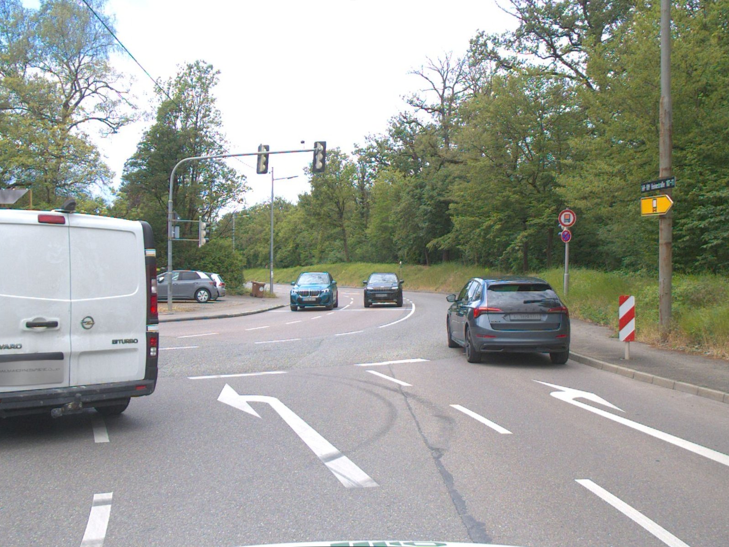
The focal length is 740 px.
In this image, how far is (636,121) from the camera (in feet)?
70.6

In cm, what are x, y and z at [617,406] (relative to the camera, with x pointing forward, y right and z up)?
(866, 295, -148)

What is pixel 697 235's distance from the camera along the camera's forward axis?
20.0 metres

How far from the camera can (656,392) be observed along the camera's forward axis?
983 centimetres

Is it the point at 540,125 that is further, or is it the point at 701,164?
the point at 540,125

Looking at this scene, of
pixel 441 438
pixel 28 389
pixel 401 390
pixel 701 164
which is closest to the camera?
pixel 28 389

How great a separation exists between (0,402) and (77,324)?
829 millimetres

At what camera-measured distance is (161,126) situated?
156 feet

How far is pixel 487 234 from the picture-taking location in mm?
43912

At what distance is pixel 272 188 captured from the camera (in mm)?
48366

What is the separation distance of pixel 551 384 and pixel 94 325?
21.0ft

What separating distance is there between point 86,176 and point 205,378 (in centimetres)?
2846

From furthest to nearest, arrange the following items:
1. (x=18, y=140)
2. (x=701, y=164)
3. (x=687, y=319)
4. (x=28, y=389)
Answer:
(x=18, y=140) > (x=701, y=164) > (x=687, y=319) > (x=28, y=389)

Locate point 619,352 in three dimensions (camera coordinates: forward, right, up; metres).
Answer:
(13.33, 4.59, -1.34)

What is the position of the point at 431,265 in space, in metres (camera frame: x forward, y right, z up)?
(66.34, 6.04, 0.70)

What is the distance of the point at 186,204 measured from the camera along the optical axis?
48.1 meters

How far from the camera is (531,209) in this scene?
44.2 meters

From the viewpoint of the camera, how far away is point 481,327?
12134 mm

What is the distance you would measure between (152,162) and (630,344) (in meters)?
36.0

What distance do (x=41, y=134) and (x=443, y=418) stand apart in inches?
1482

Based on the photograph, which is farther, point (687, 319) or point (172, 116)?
point (172, 116)

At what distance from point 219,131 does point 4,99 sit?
47.6 ft

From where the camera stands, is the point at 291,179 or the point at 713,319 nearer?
the point at 713,319
